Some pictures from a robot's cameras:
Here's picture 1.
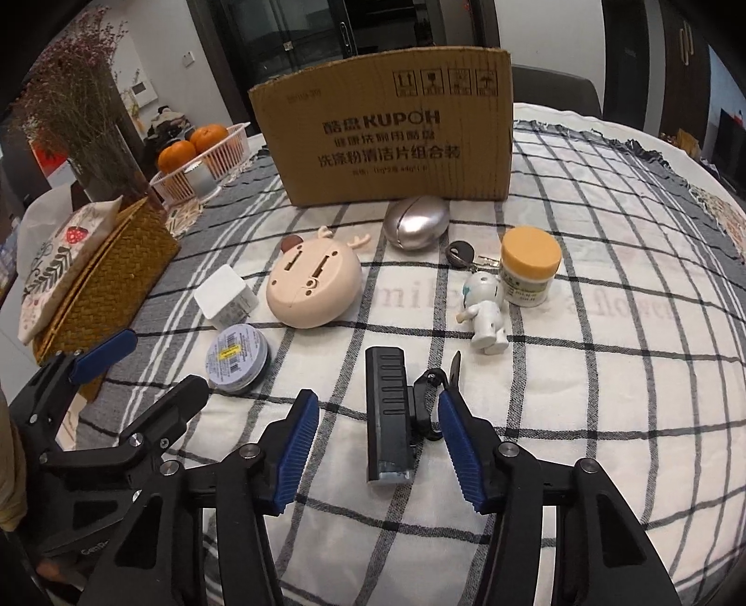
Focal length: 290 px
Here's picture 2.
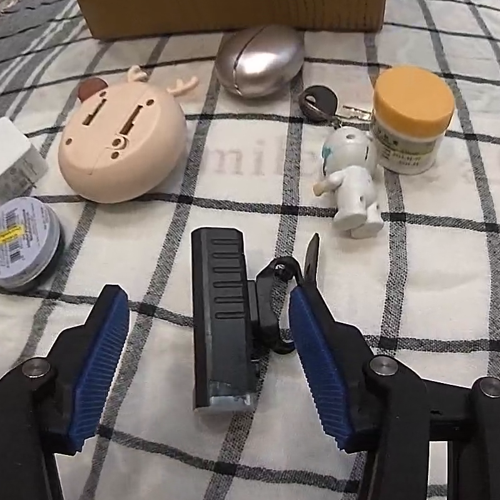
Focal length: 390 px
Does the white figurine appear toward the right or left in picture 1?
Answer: Right
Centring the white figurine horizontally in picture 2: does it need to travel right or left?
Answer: Left
